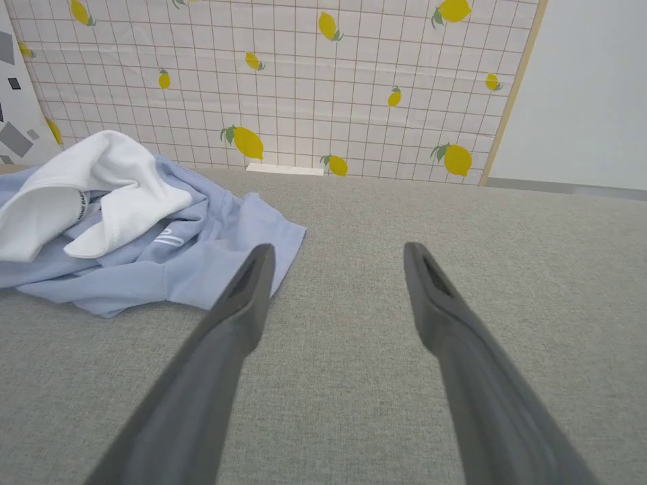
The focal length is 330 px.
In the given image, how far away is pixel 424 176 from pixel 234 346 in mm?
938

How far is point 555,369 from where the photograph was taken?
20.9 cm

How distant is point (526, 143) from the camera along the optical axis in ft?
3.395

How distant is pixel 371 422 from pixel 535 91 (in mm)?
1112

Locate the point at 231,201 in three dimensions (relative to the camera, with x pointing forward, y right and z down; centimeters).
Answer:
(31.3, -8.7, -4.0)

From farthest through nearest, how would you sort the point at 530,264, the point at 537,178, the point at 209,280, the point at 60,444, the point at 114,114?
the point at 537,178 > the point at 114,114 > the point at 530,264 > the point at 209,280 > the point at 60,444

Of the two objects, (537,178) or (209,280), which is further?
(537,178)

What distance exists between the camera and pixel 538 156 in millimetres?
1058

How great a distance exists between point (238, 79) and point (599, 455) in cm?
89.9

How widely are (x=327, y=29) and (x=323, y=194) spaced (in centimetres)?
55.7

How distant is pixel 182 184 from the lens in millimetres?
298

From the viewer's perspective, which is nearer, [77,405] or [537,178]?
[77,405]

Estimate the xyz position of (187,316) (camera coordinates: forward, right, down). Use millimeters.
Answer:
(231, -95, 51)

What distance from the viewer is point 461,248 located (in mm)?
306

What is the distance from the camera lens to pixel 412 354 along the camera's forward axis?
0.215 metres

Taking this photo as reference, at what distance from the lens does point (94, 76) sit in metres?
0.814

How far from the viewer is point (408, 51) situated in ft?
2.459

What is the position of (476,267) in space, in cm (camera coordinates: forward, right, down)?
(28.6, 13.4, 2.1)

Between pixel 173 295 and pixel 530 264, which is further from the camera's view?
pixel 530 264

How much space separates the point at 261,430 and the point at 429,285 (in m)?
0.139

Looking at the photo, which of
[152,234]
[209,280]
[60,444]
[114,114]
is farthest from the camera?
[114,114]

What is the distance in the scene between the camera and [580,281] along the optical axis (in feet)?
0.904

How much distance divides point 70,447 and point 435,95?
2.941 feet
